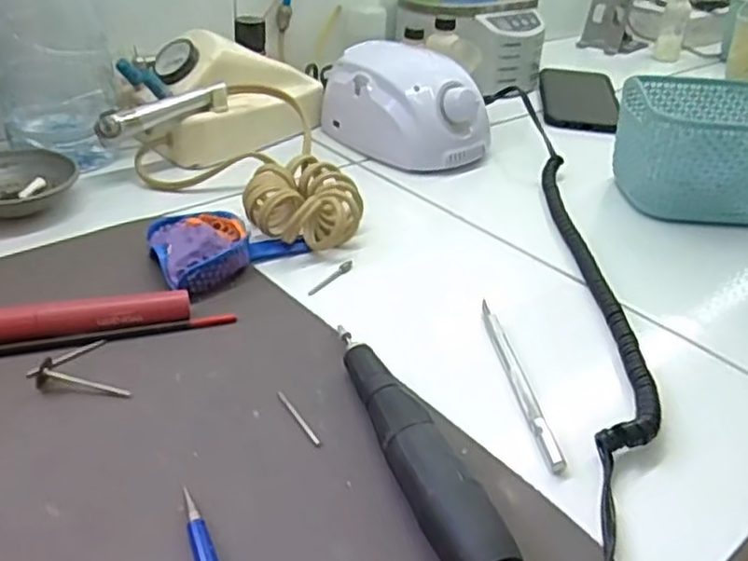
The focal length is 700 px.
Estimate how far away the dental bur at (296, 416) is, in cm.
33.5
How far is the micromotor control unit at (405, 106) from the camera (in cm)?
62.7
